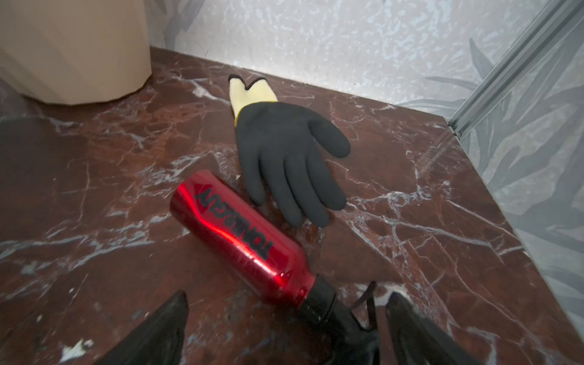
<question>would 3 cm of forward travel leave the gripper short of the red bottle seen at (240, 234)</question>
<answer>Yes</answer>
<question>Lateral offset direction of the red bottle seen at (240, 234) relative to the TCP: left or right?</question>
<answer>Left</answer>
